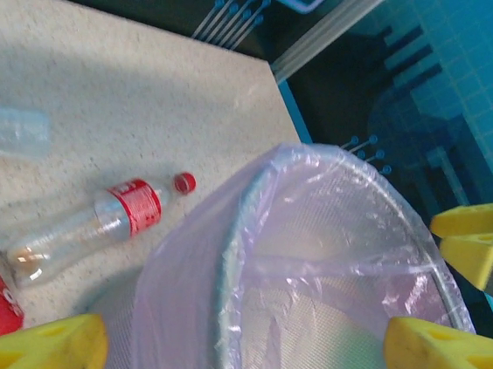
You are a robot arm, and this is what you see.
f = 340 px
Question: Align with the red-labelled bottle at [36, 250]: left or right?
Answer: Left, no doubt.

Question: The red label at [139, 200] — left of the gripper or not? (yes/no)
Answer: yes

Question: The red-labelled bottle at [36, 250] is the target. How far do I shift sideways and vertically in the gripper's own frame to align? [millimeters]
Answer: Shift 203 millimeters left and 113 millimeters down.

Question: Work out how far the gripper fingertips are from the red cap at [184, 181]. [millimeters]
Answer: It measures 377 millimeters.

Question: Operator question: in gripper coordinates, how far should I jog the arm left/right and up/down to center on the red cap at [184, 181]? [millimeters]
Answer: To line the gripper up with the red cap at [184, 181] in its own frame, it should move 82 millimeters left and 101 millimeters down.

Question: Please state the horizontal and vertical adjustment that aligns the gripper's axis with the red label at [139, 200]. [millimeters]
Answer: The gripper should go 117 millimeters left and 90 millimeters down.

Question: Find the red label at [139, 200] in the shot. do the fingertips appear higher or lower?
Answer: In the shot, the fingertips appear lower than the red label at [139, 200].

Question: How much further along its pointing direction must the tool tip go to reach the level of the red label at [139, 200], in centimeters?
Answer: 27.0 centimeters.

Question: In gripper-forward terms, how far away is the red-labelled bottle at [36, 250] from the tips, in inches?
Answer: Approximately 8.0 inches.

